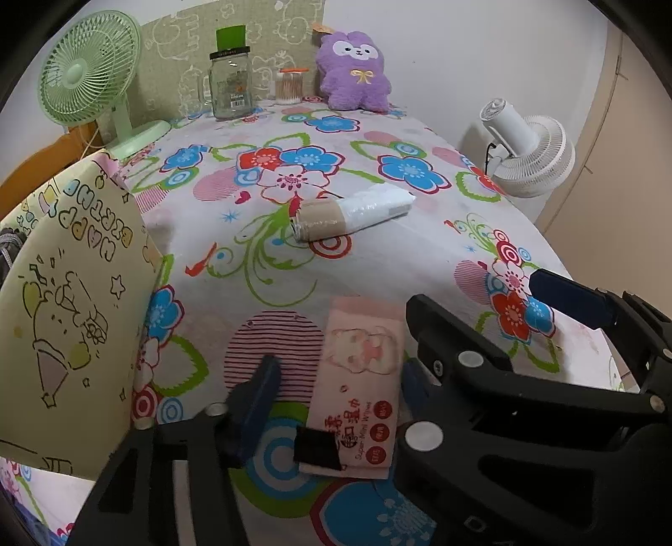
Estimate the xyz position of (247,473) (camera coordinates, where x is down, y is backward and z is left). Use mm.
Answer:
(83, -93, 42)

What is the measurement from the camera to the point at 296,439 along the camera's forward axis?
101mm

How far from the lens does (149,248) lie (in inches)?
5.43

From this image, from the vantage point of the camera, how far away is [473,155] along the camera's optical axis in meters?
0.681

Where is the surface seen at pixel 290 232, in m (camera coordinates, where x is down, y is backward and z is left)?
(-0.045, -0.182, 0.035)

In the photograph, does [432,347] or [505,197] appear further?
[505,197]

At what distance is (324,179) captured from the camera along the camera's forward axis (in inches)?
8.95

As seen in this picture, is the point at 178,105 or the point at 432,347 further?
the point at 178,105

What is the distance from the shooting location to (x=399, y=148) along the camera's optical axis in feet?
0.950

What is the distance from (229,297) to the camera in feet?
0.483

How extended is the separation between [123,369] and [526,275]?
11.37 inches

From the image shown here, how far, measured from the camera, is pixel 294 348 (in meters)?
0.132

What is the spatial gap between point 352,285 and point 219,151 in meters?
0.264

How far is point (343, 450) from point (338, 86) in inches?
20.26

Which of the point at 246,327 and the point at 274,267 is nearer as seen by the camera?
the point at 246,327

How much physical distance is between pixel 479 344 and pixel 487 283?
126 millimetres

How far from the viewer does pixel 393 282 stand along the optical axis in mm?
161
